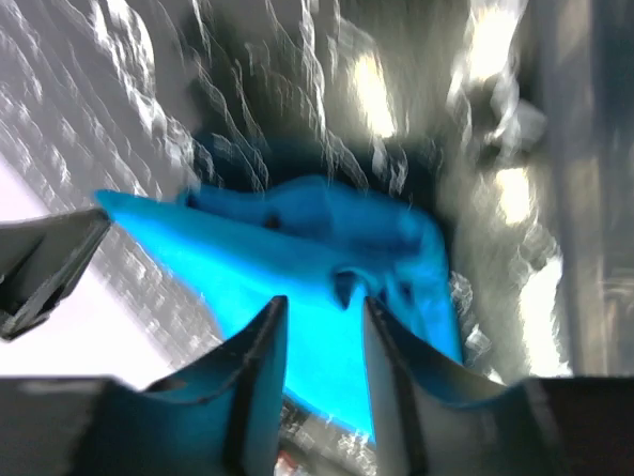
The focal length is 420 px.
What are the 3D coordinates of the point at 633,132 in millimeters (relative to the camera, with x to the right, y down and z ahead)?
(87, -29, 112)

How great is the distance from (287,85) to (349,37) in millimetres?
41

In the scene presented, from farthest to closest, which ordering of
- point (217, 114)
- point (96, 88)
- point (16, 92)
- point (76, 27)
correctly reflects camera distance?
point (16, 92)
point (96, 88)
point (76, 27)
point (217, 114)

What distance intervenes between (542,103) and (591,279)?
0.225 feet

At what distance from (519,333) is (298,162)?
0.132 meters

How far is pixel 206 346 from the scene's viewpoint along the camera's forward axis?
58.1cm

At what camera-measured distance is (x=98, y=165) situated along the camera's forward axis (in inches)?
15.45

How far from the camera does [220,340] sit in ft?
1.672

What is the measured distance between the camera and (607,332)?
0.511ft

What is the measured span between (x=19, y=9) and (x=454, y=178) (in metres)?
0.320

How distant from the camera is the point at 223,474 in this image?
0.213 feet

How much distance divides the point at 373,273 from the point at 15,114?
0.471 m

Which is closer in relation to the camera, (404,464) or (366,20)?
(404,464)

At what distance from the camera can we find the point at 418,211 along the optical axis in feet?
0.586

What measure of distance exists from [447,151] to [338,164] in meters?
0.055

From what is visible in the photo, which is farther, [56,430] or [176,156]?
[176,156]

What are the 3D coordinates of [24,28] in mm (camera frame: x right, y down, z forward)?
(-211, -151, 309)

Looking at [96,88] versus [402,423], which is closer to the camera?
[402,423]

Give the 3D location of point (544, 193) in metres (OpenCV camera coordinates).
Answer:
(0.077, -0.015, 0.138)

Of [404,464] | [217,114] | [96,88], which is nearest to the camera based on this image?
[404,464]

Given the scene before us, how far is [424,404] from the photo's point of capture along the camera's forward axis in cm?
5.8

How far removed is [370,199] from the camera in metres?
0.190

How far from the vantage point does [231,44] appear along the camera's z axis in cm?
18.8
